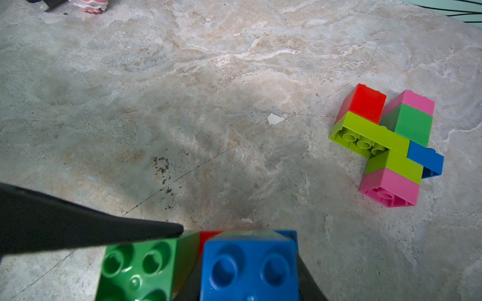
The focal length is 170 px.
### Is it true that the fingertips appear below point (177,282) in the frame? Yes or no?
No.

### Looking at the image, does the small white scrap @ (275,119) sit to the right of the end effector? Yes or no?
yes

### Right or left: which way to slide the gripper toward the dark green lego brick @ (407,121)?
For the dark green lego brick @ (407,121), it's right.

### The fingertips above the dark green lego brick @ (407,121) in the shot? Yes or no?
No.

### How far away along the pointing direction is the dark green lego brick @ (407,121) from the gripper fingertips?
Something like 11.4 cm.

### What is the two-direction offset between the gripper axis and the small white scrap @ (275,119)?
In the tool frame, pointing the fingers straight at the small white scrap @ (275,119) calls for a shift of 3.6 cm to the right and 2.4 cm up.

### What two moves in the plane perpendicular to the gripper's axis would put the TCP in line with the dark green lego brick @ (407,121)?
In the gripper frame, pointing the fingers straight at the dark green lego brick @ (407,121) calls for a shift of 17.3 cm to the right and 3.0 cm up.

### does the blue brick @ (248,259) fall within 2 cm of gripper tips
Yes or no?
no

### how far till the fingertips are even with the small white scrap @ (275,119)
That'd be 14.2 cm.

